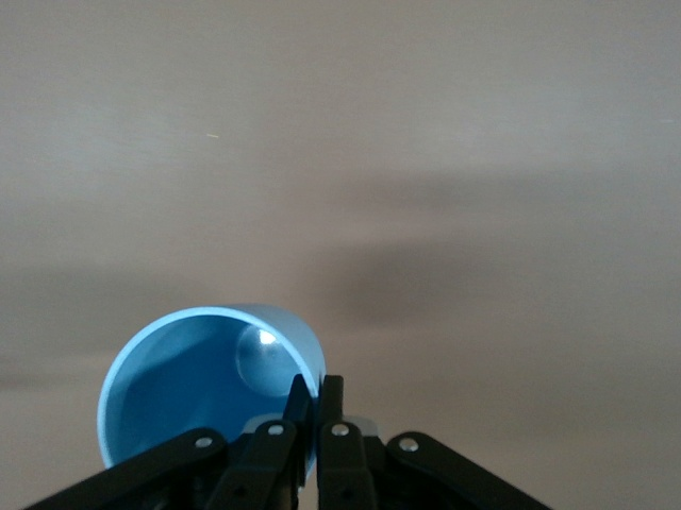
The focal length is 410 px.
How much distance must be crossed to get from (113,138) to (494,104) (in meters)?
0.335

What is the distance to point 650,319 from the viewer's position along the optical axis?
44.8cm

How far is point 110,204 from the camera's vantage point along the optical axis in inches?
13.85

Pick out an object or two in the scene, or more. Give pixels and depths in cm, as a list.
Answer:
- cup [203,383]: 19.6 cm

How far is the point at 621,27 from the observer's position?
37.6 centimetres

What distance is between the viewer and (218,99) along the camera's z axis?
345 mm

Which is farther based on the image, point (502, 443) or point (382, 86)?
point (502, 443)

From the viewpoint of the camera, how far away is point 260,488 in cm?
9.0

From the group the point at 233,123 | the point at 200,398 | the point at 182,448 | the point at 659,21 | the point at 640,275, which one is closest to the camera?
the point at 182,448

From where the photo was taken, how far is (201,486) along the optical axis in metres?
0.107

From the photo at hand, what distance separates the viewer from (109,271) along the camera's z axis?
364mm

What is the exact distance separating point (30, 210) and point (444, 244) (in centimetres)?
36.7

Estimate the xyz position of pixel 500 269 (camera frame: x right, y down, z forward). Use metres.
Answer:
(0.157, 0.010, 0.413)

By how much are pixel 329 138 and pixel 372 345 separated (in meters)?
0.203

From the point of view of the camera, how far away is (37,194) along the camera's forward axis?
1.125 feet

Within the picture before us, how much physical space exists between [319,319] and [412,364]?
109 millimetres

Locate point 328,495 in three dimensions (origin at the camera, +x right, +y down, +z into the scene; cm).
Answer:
(-0.3, 5.1, 8.8)

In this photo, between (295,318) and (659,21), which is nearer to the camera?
(295,318)
